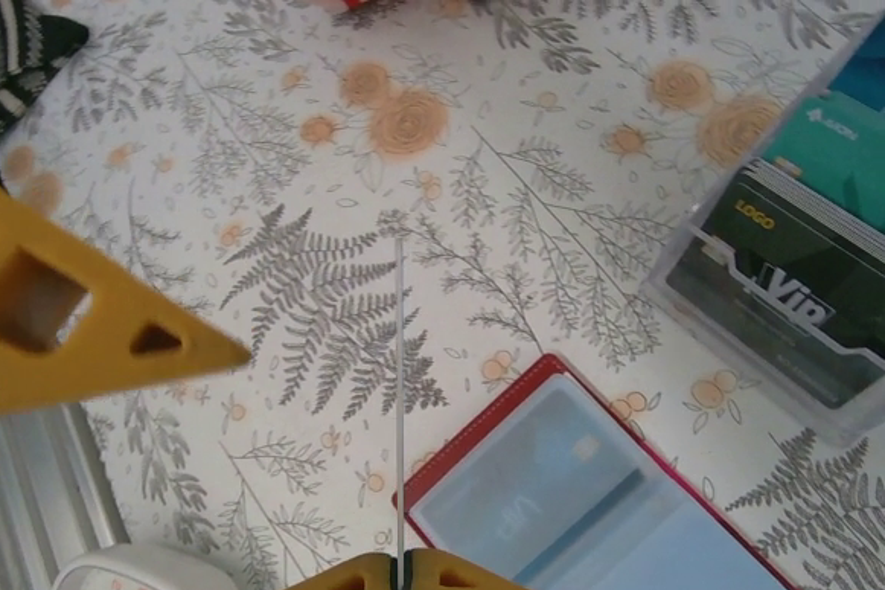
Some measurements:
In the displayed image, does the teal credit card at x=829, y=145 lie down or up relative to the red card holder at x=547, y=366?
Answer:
up
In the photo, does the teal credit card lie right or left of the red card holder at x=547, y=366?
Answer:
right
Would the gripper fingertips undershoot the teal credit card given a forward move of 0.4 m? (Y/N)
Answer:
N
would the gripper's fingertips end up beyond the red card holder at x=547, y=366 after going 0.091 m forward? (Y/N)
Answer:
N
